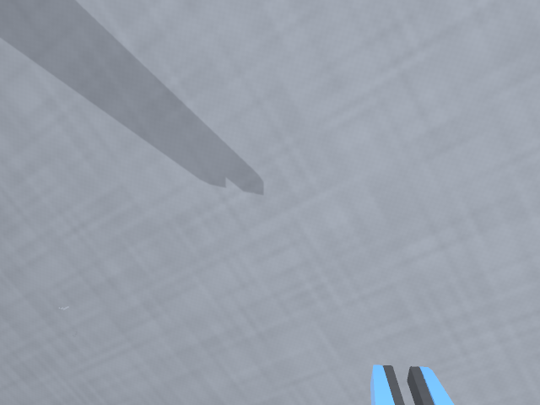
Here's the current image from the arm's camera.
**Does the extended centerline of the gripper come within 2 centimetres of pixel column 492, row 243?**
no

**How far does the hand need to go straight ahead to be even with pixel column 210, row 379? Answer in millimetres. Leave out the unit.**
32

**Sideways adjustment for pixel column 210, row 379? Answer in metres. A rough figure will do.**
left by 0.05

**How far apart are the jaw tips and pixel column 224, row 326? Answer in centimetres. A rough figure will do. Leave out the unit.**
5

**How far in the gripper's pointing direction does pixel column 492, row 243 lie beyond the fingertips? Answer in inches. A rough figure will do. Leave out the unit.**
1

